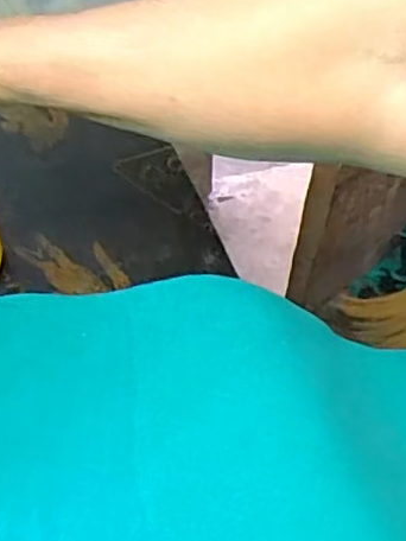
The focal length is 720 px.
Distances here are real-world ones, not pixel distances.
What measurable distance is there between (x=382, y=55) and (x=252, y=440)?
0.870ft

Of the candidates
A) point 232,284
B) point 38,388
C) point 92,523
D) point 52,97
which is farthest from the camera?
point 232,284

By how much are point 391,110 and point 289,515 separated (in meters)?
0.264

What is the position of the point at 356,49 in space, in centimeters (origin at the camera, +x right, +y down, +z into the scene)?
(6.3, -9.0, 30.8)

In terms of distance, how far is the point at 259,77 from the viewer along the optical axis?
329 millimetres

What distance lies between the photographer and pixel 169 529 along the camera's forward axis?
430 millimetres

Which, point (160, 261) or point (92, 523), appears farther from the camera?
point (160, 261)

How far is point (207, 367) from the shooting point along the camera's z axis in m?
0.494

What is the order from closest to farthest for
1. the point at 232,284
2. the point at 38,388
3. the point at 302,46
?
the point at 302,46 < the point at 38,388 < the point at 232,284

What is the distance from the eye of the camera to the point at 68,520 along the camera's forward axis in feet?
1.388

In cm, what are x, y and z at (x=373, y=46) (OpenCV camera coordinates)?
(6.9, -8.9, 30.4)

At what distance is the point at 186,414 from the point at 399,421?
0.183m

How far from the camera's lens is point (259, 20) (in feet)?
1.069

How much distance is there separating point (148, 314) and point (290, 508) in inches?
6.51

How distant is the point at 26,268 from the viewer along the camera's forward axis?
1.772 ft

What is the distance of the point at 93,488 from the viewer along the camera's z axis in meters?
0.438

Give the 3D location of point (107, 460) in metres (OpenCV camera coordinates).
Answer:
(-0.062, 0.123, 0.449)

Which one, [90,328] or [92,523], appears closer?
[92,523]

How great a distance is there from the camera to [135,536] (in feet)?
1.392

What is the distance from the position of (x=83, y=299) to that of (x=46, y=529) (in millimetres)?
168

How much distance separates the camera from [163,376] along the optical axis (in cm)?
48.5

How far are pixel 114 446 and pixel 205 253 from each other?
17.0 centimetres

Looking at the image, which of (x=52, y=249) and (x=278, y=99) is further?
(x=52, y=249)
